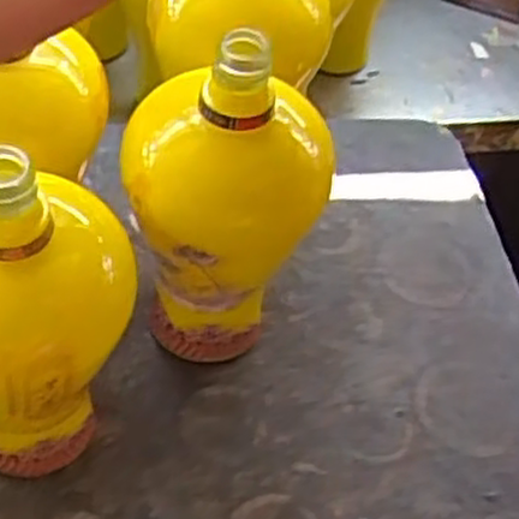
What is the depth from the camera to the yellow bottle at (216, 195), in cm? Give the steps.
Edges: (229, 32), (227, 361)
Real size parallel to the image plane ≈ 17.5 cm
Size in the image = √((229 - 227)² + (361 - 32)²) = 329 px
Focal length ≈ 900 px
Distance from the camera = focal length × real size / size in the image = 900 × 17.5 / 329 = 47.9 cm
